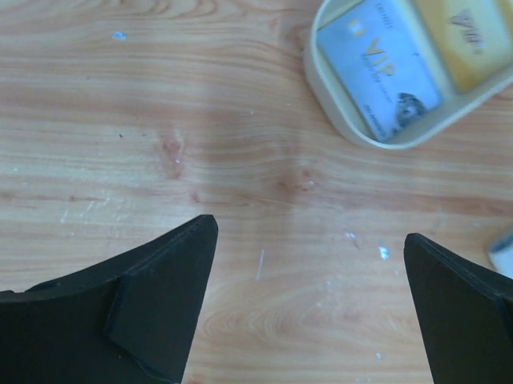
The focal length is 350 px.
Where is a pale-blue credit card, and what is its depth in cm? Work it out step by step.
Position in the image: (365, 40)
Edge pixels: (345, 88), (417, 45)
Size in the image = sqrt((417 - 345)^2 + (88 - 45)^2) = 84 px
Actual size ≈ 6.0 cm
Distance = focal length * actual size / size in the image = 350 * 6.0 / 84 = 25.0 cm
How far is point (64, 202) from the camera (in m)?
0.222
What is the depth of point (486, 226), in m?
0.279
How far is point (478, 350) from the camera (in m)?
0.088
